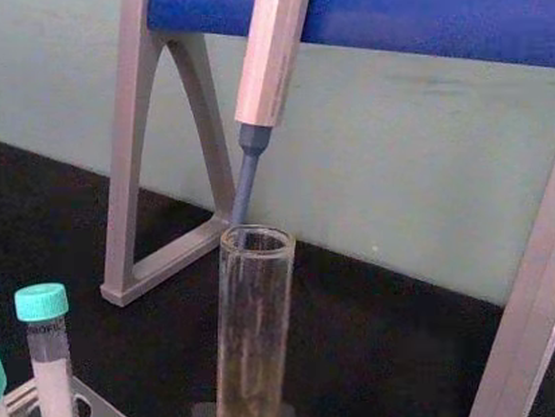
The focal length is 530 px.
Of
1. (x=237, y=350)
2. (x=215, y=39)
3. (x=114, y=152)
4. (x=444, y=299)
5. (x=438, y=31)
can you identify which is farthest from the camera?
(x=215, y=39)

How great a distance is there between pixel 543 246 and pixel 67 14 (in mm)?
543

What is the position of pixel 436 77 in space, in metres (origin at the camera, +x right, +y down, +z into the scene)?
(0.111, -0.092, 0.399)

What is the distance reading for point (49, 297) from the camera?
8.32 inches

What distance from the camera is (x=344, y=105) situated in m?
0.443

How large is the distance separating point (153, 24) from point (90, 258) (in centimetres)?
22.4

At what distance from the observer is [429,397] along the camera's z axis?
0.336 metres

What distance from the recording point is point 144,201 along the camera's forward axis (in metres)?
0.584

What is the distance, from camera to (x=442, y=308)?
0.421m

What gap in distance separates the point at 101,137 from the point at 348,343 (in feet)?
1.348

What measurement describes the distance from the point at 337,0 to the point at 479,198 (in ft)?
0.654

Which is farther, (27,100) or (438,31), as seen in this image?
(27,100)

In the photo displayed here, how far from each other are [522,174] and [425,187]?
6.9 centimetres

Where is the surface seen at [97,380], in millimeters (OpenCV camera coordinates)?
(-120, 114, 335)

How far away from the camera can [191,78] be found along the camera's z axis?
42.1cm

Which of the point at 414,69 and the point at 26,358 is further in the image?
the point at 414,69

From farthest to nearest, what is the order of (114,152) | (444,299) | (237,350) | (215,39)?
1. (215,39)
2. (444,299)
3. (114,152)
4. (237,350)

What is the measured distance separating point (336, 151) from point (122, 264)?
202 mm

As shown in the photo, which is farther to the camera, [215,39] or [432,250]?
[215,39]

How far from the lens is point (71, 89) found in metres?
0.633

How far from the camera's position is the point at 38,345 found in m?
0.213

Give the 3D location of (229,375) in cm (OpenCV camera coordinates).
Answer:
(-1.1, 3.9, 12.2)

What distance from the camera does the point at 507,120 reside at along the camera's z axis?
38.4cm
